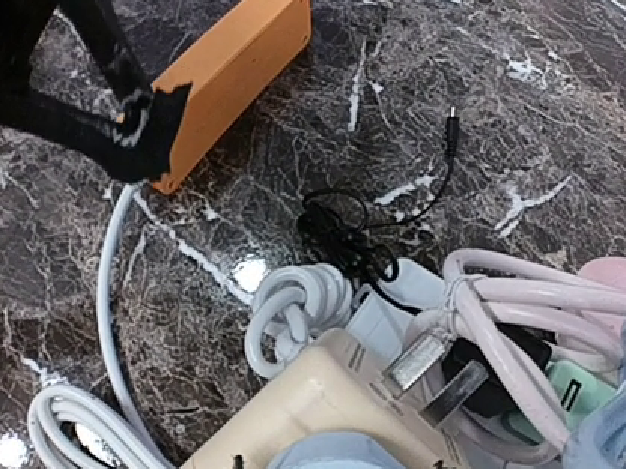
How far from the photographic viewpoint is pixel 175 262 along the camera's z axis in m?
0.285

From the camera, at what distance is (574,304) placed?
133 millimetres

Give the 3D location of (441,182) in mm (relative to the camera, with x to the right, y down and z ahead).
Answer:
(77, -31, 301)

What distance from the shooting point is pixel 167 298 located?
275mm

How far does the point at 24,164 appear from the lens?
1.056ft

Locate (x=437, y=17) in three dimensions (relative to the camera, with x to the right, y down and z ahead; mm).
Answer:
(94, -170, 369)

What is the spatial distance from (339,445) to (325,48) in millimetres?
315

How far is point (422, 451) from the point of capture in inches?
3.96

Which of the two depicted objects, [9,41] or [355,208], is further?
[355,208]

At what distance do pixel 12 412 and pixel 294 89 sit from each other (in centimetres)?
26.8

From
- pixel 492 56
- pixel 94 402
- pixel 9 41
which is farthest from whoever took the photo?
pixel 492 56

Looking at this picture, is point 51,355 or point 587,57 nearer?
point 51,355

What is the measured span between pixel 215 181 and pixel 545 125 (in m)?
0.219

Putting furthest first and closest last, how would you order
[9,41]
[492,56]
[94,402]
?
[492,56] → [94,402] → [9,41]

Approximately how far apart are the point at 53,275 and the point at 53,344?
43 mm

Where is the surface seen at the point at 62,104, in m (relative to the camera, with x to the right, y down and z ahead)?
(-0.074, -0.038, 0.137)

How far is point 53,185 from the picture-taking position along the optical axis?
1.026 feet

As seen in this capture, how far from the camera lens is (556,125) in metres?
0.319

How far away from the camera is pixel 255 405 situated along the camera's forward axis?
11.0cm

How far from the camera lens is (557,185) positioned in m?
0.297

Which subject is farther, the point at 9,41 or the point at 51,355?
the point at 51,355

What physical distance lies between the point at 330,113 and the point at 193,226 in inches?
4.48

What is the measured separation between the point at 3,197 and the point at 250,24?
7.94 inches
